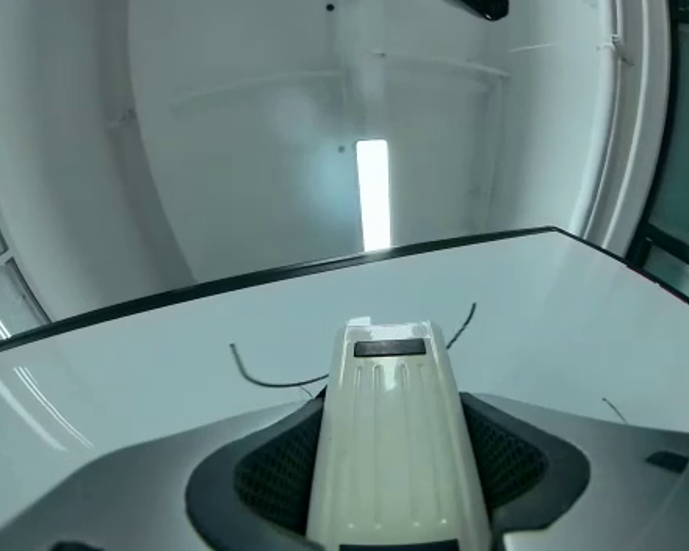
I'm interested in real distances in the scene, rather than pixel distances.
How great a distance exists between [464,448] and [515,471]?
0.95 inches

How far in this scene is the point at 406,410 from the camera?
0.086 metres

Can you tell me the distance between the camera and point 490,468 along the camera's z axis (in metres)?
0.063

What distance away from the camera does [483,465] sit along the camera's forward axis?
0.222 ft

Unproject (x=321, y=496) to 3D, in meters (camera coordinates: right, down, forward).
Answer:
(-0.012, 0.082, 0.068)

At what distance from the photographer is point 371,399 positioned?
0.091 m

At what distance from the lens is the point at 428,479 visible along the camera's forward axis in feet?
0.214

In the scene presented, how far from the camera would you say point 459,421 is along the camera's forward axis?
7.9cm

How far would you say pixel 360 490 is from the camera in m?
0.067

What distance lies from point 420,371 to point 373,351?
24 millimetres

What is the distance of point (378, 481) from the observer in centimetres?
6.9

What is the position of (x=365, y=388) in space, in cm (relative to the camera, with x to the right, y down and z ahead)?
(0.8, 4.9, 9.5)

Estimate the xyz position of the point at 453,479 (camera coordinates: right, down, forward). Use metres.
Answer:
(0.037, 0.076, 0.063)

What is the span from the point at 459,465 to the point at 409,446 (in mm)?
21

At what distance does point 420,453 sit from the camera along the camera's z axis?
2.93 inches

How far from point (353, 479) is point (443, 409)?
1.81 inches
